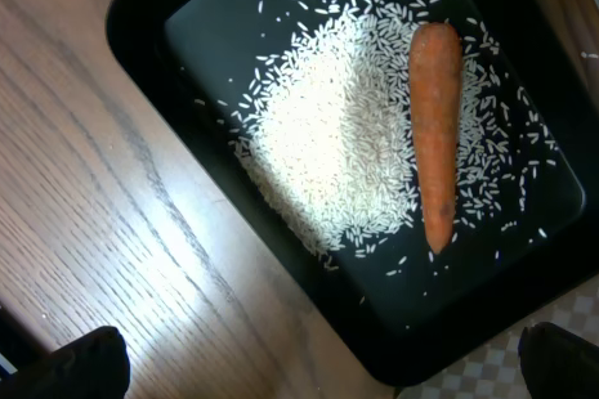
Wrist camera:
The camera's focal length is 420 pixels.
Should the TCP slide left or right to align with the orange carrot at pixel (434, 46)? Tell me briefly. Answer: Right.
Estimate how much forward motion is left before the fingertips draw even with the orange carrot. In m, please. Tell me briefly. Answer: 0.159 m from the fingertips.
